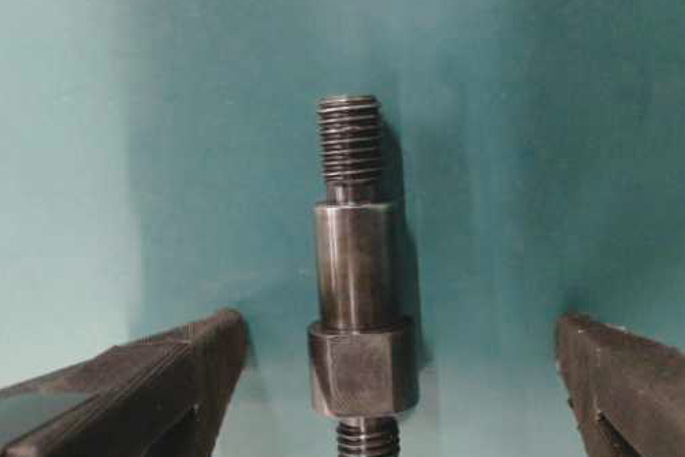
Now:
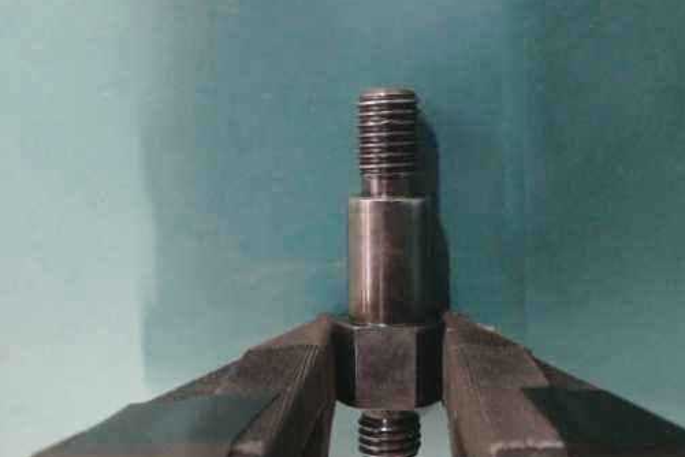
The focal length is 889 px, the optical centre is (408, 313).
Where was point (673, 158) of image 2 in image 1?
[638, 163]
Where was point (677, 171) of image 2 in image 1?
[642, 177]
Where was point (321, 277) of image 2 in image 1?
[288, 284]
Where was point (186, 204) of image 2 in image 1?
[150, 211]
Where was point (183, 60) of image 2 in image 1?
[146, 66]
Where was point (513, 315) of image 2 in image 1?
[481, 321]
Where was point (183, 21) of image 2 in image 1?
[146, 26]
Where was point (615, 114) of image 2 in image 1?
[580, 119]
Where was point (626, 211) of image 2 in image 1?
[592, 216]
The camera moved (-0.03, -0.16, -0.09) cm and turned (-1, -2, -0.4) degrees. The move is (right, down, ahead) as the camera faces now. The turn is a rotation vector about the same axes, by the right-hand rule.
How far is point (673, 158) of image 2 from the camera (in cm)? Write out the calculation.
In image 1: (638, 163)
Lens distortion: small
With the camera's turn undone = (638, 163) rotated by (1, 2, 0.4) degrees = (673, 147)
Disparity in y = 147 - 158 = -11 px
Pixels from centre = 147 - 313 = -166 px
Depth = (focal length * move down - pixels from centre * move ahead) / disparity = (889 * (-0.16) - (-166) * (-0.09)) / (-11) = (-142.24 - 14.94) / (-11) = -157.18 / (-11) = 14.3 cm
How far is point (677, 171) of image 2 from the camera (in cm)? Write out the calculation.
In image 1: (642, 177)
Lens distortion: small
With the camera's turn undone = (642, 177) rotated by (1, 2, 0.4) degrees = (677, 161)
Disparity in y = 161 - 171 = -10 px
Pixels from centre = 161 - 313 = -152 px
Depth = (focal length * move down - pixels from centre * move ahead) / disparity = (889 * (-0.16) - (-152) * (-0.09)) / (-10) = (-142.24 - 13.68) / (-10) = -155.92 / (-10) = 15.6 cm
